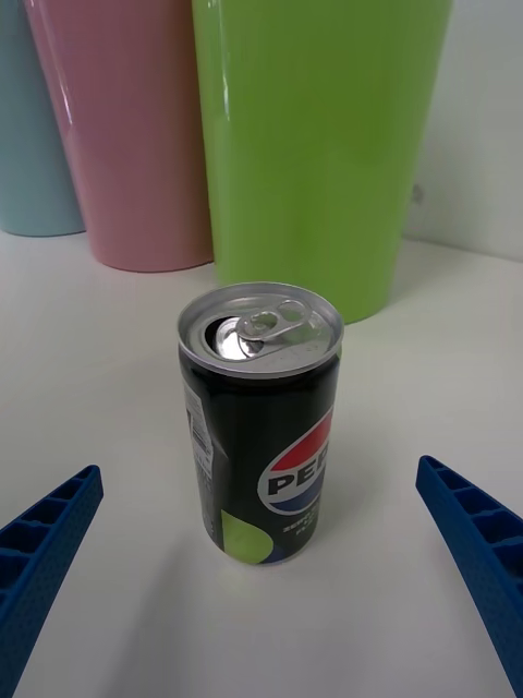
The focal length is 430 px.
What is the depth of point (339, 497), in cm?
20.2
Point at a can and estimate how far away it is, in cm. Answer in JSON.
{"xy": [260, 384], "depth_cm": 11.7}
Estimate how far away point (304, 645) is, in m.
0.15
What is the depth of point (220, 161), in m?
0.28
